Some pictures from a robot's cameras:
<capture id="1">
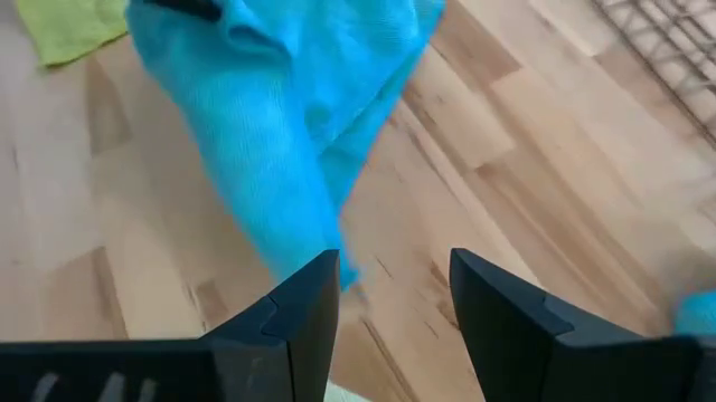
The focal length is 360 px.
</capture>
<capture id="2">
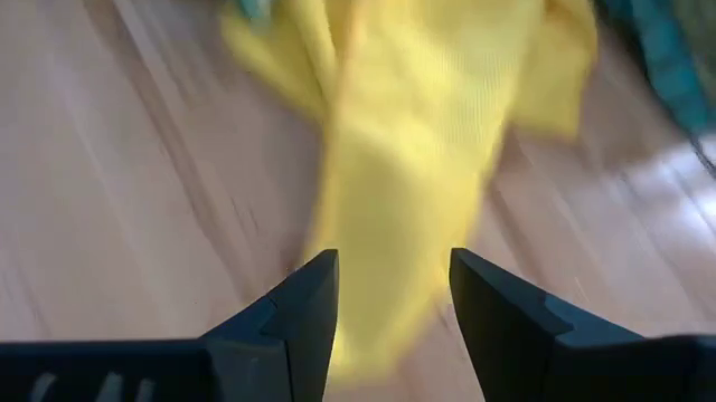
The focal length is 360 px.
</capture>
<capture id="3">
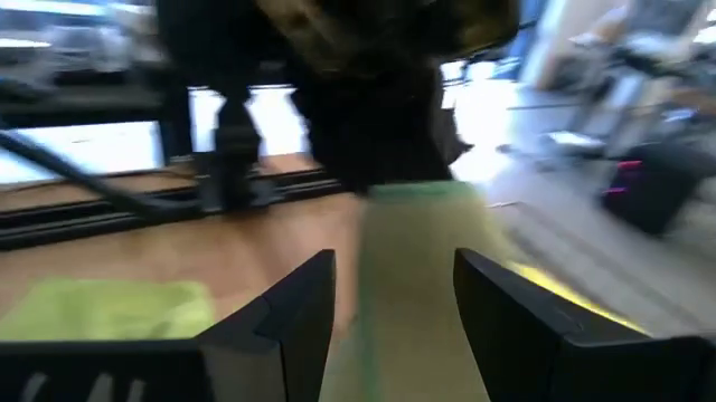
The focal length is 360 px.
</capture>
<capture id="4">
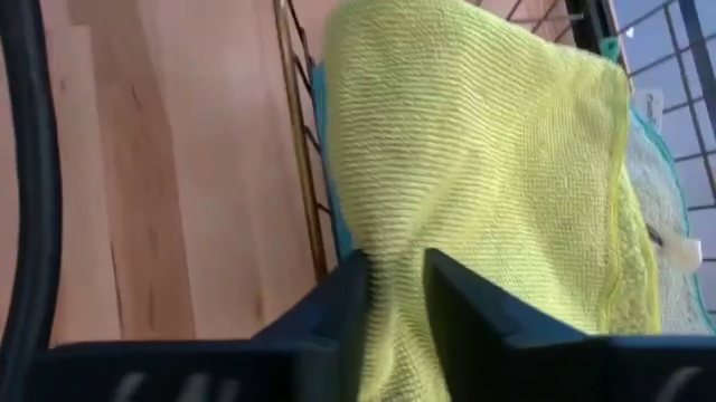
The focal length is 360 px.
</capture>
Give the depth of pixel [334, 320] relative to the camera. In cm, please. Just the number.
6.4
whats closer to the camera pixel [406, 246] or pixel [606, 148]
pixel [406, 246]
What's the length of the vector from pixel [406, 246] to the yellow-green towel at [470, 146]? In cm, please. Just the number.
4.3
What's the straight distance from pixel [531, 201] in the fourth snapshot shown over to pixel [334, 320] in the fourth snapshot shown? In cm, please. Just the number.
11.2
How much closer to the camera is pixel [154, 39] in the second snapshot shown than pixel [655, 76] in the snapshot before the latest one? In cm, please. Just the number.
275.3
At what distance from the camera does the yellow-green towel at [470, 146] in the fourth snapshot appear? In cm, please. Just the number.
12.4
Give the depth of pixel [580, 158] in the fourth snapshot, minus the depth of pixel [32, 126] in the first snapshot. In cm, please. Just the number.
-11.4
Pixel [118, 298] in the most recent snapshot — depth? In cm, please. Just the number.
22.6
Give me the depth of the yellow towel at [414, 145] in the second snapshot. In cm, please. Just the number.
18.8
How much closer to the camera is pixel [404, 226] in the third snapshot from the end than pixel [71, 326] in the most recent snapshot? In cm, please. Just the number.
3.7
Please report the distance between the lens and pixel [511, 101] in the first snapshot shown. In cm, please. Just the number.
25.0
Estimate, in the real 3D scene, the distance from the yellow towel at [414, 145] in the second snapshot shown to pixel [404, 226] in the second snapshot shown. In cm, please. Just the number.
4.2
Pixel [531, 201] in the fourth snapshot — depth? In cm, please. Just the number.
14.7
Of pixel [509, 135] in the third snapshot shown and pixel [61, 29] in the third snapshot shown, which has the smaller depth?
pixel [61, 29] in the third snapshot shown
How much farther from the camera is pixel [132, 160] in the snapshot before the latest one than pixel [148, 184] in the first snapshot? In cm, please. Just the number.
49.1
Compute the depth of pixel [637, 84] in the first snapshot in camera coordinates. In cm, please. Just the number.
24.8
